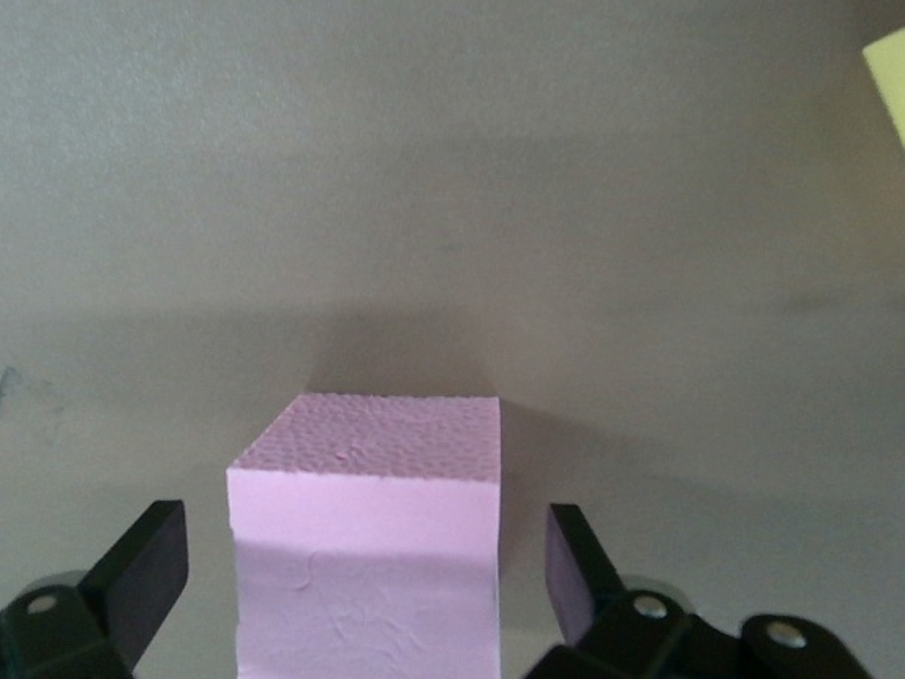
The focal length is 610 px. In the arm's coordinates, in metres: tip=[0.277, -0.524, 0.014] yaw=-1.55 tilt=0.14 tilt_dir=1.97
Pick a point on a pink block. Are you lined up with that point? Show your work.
Pink block: at (367, 547)
Spot straight below the gripper: (366, 538)
Error right in the image ≈ 0.008 m
Error up in the image ≈ 0.020 m
Image right, in the arm's axes = (cos(yaw), sin(yaw)) = (cos(-1.55), sin(-1.55)) = (0.021, -1.000)
Image up, in the arm's axes = (-sin(yaw), cos(yaw)) = (1.000, 0.021)
Move = error right * image right + error up * image up = 0.008 * (0.021, -1.000) + 0.020 * (1.000, 0.021) = (0.020, -0.008) m
New position = tip + move = (0.277, -0.524) + (0.020, -0.008) = (0.297, -0.532) m
Distance to move = sqrt(0.020^2 + (-0.008)^2) = 0.022 m
Lined up (within 0.02 m)? 0.022 >= 0.02, so no
